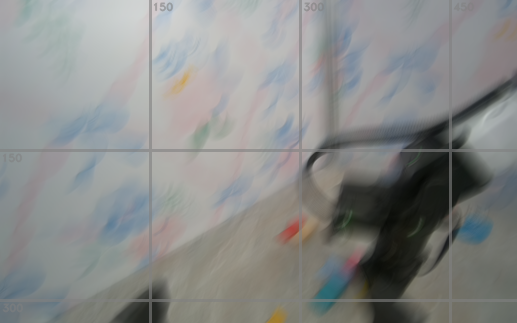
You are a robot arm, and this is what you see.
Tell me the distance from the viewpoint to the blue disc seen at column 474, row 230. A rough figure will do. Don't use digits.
forty-seven centimetres
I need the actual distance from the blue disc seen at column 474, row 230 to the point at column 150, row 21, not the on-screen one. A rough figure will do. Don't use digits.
eighty-nine centimetres
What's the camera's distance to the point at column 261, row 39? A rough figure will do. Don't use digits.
seventy centimetres
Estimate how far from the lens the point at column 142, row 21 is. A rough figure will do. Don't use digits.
fifty-two centimetres
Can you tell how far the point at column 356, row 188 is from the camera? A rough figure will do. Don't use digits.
twenty-eight centimetres
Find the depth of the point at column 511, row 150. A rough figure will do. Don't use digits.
twenty centimetres
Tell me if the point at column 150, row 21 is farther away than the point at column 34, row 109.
yes
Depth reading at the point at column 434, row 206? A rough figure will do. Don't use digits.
twenty-two centimetres
